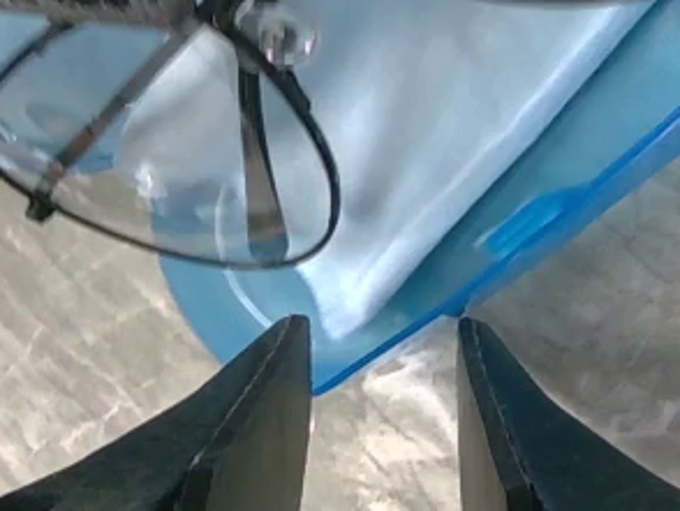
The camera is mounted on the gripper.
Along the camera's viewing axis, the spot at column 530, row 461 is 8.6 cm out.
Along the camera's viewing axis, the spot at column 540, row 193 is 14.0 cm out.
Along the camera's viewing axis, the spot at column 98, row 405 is 26.5 cm out.
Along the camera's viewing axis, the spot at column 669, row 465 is 14.7 cm out.
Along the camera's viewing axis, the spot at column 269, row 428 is 10.4 cm out.
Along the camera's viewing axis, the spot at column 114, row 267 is 23.1 cm out.
